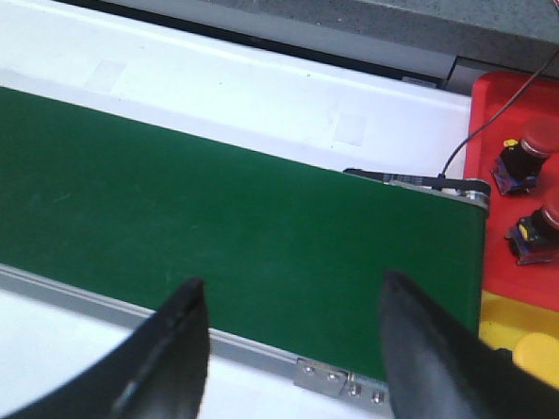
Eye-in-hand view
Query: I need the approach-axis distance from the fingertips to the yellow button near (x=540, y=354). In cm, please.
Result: ~14.1 cm
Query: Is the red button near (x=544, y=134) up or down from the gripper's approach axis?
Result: down
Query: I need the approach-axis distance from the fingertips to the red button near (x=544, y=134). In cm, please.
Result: ~28.7 cm
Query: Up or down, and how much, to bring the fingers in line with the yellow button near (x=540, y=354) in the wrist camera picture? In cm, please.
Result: down 13.4 cm
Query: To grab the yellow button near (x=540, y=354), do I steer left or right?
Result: right
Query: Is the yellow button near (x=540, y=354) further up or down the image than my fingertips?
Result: down
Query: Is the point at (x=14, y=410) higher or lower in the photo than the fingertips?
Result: lower
